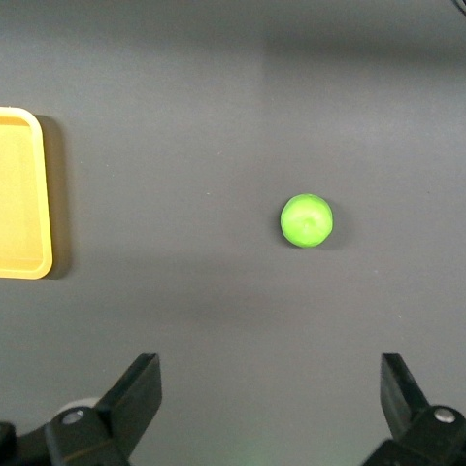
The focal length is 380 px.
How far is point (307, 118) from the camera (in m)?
0.566
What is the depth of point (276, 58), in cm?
55.2
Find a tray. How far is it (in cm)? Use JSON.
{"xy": [12, 222], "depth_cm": 61.3}
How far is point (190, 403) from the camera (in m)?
0.668
